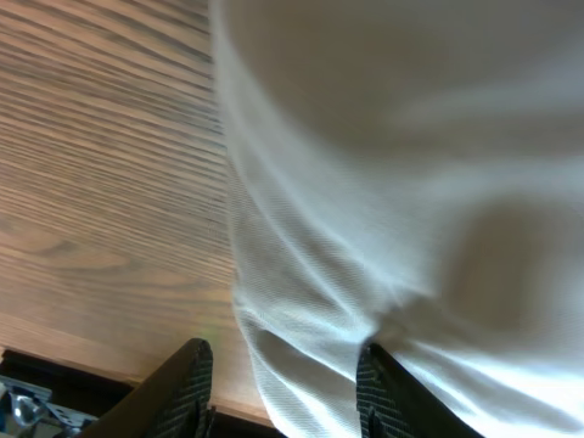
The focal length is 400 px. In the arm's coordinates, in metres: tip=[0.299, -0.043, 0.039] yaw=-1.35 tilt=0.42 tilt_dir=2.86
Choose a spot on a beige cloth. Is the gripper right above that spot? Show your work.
Beige cloth: pixel (449, 128)
Where the gripper would land: (312, 238)
Error right in the image: about 0.029 m
Error up in the image: about 0.041 m
Image right, in the arm's axes = (cos(yaw), sin(yaw)) = (cos(-1.35), sin(-1.35)) = (0.219, -0.976)
Image up, in the arm's axes = (-sin(yaw), cos(yaw)) = (0.976, 0.219)
Move = error right * image right + error up * image up = 0.029 * (0.219, -0.976) + 0.041 * (0.976, 0.219) = (0.046, -0.019) m
Target = tip + move = (0.299, -0.043) + (0.046, -0.019) = (0.345, -0.062) m
Distance to move = sqrt(0.046^2 + (-0.019)^2) = 0.050 m
Lined up (within 0.02 m)? 0.050 >= 0.02, so no
